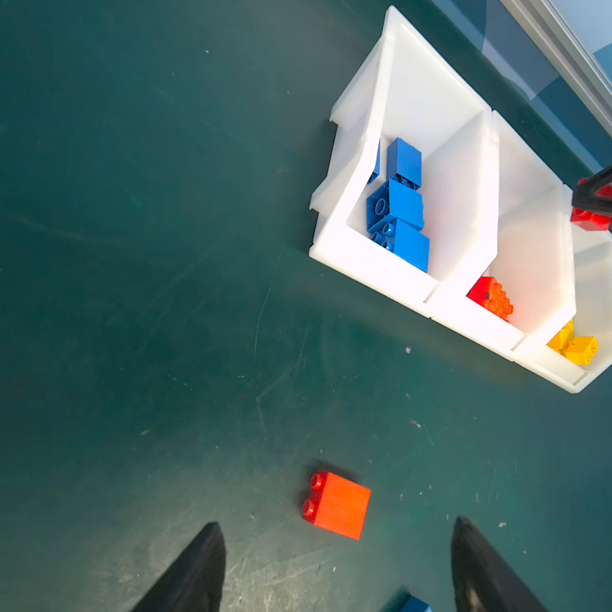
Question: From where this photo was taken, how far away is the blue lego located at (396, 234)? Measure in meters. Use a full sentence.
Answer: In camera coordinates, the blue lego located at (396, 234) has a depth of 0.273 meters.

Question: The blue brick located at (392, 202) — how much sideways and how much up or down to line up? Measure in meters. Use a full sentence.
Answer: The planar move that aligns the end effector with the blue brick located at (392, 202) is 0.047 meters to the right and 0.047 meters up.

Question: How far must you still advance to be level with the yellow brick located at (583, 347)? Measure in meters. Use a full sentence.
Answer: Measured along the approach axis, the fingertips are short of the yellow brick located at (583, 347) by 0.267 meters.

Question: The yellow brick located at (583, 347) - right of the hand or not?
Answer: Yes

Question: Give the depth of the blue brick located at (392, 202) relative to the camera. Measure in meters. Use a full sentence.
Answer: In this image, the depth of the blue brick located at (392, 202) is roughly 0.278 meters.

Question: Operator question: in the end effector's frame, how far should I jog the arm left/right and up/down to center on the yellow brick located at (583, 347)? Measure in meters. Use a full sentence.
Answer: The in-plane displacement from the gripper axis to the yellow brick located at (583, 347) amounts to 0.277 meters to the right and 0.103 meters down.

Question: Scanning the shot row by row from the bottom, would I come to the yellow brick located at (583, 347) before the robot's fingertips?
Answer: No.

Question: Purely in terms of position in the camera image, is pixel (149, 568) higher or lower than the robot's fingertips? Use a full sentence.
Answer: Pixel (149, 568) is lower in the camera image.

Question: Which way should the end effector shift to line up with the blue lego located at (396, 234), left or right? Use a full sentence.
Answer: Aligning the TCP with the blue lego located at (396, 234) requires a shift to the right.

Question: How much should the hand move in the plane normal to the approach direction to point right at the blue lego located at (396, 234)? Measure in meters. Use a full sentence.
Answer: To line the gripper up with the blue lego located at (396, 234) in its own frame, it should move 0.049 meters to the right and 0.026 meters up.

